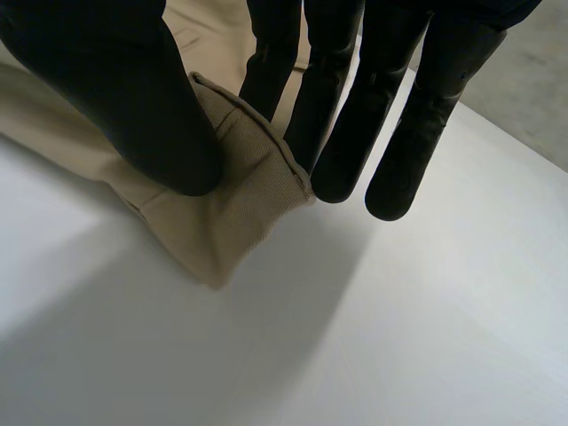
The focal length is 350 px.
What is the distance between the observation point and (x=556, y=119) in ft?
1.845

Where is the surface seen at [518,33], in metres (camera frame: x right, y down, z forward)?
(0.370, -0.276, 0.539)

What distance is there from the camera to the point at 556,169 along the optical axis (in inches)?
22.45

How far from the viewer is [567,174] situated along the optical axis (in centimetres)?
57.2

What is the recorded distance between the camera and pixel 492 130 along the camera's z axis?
1.829 feet

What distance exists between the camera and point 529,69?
0.552 meters

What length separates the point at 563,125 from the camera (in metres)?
0.562

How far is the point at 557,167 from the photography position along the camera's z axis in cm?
58.4

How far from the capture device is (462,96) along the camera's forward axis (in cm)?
60.9

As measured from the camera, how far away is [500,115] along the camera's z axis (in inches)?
23.49
